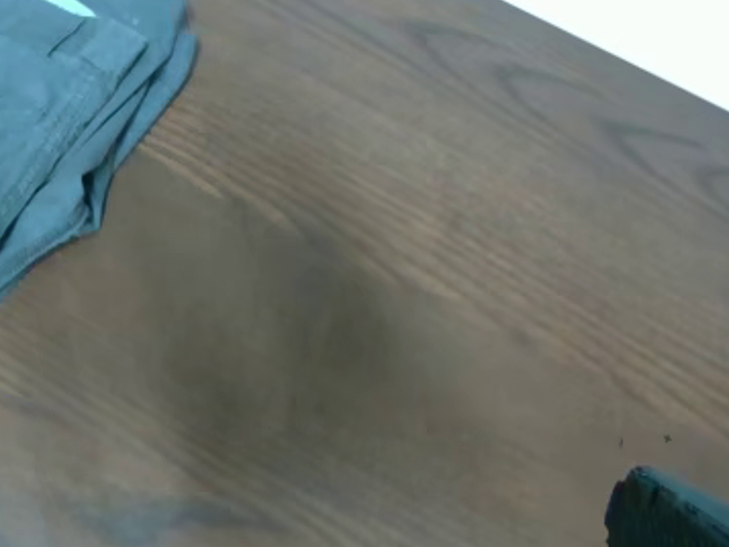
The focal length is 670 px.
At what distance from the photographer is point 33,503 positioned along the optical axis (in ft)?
1.11

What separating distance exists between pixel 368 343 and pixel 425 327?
4.5 cm

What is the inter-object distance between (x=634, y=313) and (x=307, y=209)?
0.855ft

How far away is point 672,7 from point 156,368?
1.743ft

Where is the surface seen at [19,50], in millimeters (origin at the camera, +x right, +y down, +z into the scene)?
(-237, -154, 433)

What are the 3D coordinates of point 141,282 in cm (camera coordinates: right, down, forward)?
(-14.3, 0.6, 41.4)

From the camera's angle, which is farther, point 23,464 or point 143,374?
point 143,374

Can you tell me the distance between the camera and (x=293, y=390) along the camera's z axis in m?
0.41

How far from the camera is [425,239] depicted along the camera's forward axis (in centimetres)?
49.6

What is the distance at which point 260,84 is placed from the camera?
517 mm

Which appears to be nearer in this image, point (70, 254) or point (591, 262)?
point (70, 254)

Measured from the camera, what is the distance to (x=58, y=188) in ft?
1.28

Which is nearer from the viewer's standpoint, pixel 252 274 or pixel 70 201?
pixel 70 201

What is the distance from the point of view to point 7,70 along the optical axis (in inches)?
16.56

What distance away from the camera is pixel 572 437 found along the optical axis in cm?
45.8

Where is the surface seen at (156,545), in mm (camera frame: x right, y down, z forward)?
(-113, 148, 349)

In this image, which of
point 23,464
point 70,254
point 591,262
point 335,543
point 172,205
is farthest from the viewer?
point 591,262

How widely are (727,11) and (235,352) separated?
507 millimetres

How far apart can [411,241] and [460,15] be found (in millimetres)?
258

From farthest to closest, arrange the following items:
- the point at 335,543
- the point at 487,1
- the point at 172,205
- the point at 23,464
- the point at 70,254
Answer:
the point at 487,1 > the point at 172,205 > the point at 70,254 > the point at 335,543 > the point at 23,464

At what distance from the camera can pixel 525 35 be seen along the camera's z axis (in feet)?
2.09

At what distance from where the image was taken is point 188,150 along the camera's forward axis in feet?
1.54

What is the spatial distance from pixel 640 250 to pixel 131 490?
16.75 inches
